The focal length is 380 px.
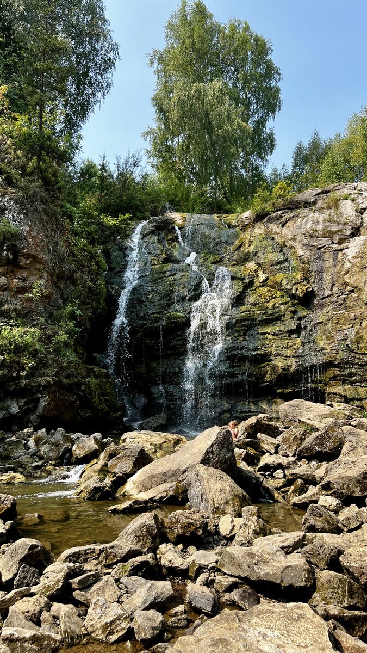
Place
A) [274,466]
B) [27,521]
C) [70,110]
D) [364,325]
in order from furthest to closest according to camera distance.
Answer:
1. [70,110]
2. [364,325]
3. [274,466]
4. [27,521]

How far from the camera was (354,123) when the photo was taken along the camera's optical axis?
41.5 meters

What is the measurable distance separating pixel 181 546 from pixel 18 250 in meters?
12.8

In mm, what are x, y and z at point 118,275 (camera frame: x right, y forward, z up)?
(-3763, 21984, 2989)

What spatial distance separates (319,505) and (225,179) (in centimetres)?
2766

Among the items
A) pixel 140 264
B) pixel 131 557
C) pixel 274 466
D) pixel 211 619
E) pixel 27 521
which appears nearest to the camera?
pixel 211 619

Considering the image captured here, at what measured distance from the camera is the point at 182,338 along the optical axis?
18.9m

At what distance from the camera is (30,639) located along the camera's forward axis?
297 centimetres

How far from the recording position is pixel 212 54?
3152 cm

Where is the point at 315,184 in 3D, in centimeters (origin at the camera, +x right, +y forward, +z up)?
(963, 2755, 1036)

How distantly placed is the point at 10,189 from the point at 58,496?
42.6 ft

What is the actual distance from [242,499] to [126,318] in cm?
1440

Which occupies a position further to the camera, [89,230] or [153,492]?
[89,230]

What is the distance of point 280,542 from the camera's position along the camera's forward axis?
4.52 m

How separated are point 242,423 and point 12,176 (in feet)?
45.1

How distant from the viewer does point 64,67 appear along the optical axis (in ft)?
64.3

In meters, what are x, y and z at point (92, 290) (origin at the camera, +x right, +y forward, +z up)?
(-4.27, 17.66, 1.66)

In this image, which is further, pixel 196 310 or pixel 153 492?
pixel 196 310

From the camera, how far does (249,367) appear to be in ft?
58.0

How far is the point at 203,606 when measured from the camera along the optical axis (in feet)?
11.9

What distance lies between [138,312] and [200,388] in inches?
207

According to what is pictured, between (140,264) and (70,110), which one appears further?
(70,110)

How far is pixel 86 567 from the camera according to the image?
426 centimetres
